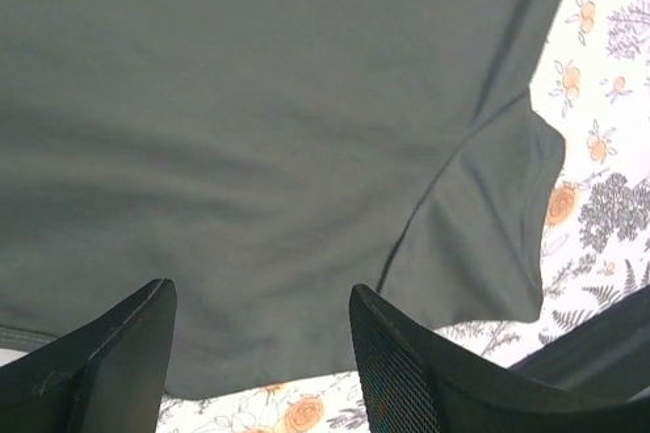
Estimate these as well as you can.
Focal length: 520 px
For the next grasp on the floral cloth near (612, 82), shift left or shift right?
right
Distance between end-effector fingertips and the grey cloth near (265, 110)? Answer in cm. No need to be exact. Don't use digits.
twelve centimetres
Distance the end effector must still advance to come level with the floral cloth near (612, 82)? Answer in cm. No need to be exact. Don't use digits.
nineteen centimetres
